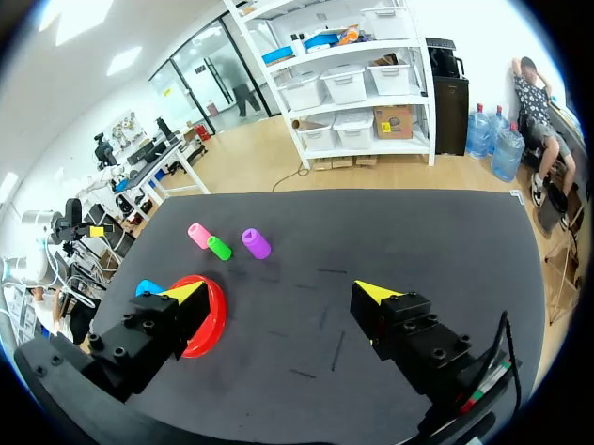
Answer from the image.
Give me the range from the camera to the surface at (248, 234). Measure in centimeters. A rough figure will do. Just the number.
34
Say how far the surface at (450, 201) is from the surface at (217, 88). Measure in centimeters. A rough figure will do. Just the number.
413
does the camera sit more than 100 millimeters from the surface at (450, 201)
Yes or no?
Yes
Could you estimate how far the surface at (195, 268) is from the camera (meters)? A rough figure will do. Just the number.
0.40
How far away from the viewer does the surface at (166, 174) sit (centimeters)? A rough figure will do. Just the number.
358
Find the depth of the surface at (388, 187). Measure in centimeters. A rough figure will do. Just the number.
131
